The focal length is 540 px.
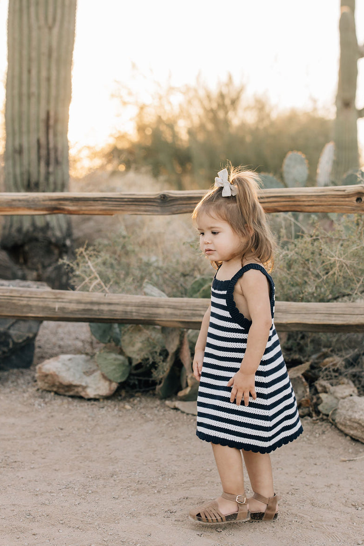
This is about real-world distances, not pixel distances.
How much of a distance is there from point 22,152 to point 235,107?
7.45 m

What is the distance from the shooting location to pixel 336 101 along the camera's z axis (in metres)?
6.80

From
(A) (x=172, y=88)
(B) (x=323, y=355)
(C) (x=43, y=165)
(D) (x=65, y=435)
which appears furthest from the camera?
(A) (x=172, y=88)

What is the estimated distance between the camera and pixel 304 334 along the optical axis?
10.9 feet

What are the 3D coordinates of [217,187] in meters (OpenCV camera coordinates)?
(0.12, -0.29, 1.83)

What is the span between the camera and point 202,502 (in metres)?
2.07

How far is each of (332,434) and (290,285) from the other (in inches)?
35.7

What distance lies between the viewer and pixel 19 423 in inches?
112

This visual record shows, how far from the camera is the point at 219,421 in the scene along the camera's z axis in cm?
180

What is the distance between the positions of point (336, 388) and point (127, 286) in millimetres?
1462

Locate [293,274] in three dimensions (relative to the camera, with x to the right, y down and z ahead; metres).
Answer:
(0.67, 0.01, 3.22)

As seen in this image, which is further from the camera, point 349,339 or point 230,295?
point 349,339

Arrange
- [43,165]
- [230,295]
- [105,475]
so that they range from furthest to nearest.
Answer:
1. [43,165]
2. [105,475]
3. [230,295]

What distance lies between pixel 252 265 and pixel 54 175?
3.48 meters

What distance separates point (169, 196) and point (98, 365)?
110 cm

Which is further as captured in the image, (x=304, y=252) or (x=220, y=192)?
(x=304, y=252)

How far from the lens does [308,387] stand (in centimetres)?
307

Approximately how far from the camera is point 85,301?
2.96 meters

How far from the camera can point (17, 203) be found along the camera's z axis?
3200 millimetres

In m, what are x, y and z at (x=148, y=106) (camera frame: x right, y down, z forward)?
(-0.73, -3.65, 11.66)

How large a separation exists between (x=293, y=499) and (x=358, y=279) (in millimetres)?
1500

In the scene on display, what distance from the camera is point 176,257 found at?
3.91 m

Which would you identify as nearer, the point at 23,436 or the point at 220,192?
the point at 220,192
